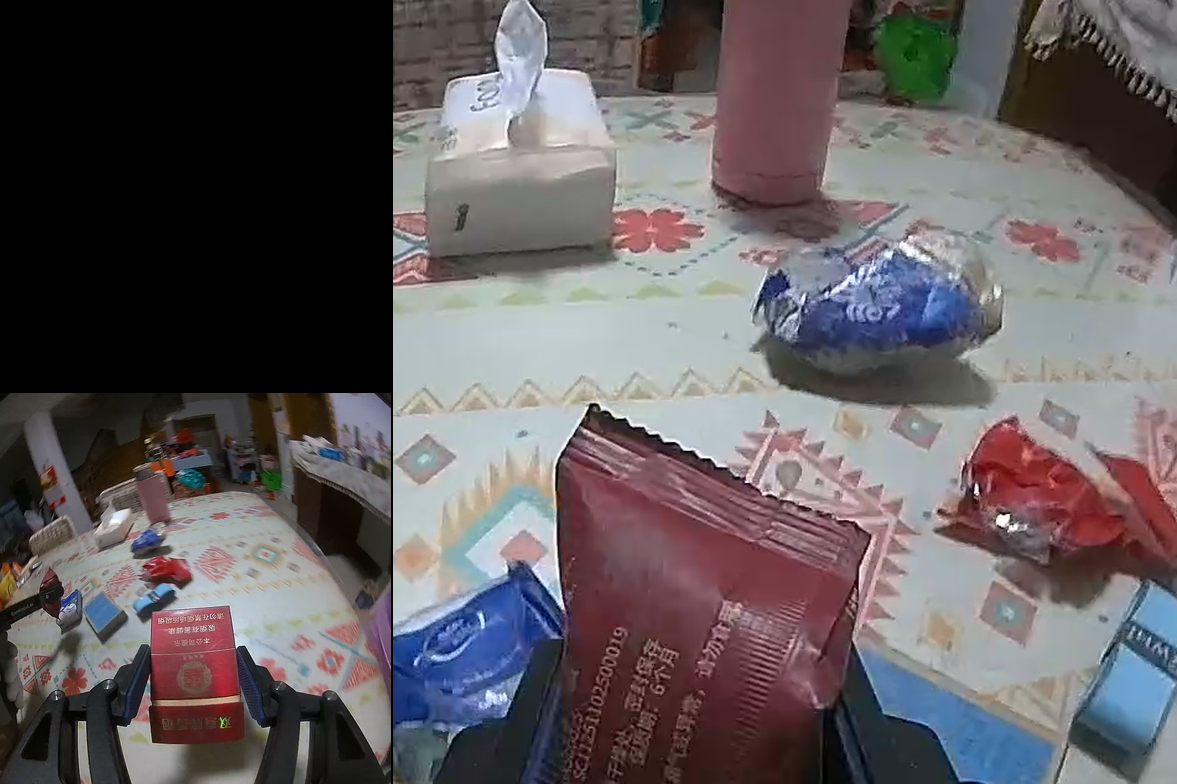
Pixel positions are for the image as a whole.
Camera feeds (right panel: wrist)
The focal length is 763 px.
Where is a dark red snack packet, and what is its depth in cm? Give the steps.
Position in the image: (705, 668)
Opposite edges: (562, 667), (844, 683)
Size in pixels = √((844 − 562)² + (683 − 667)²) = 282 px
True size ≈ 3.8 cm
Depth = focal length × true size ÷ size in pixels = 763 × 3.8 ÷ 282 = 10.3 cm
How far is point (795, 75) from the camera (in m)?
0.38
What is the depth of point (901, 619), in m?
0.23
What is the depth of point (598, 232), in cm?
37.2
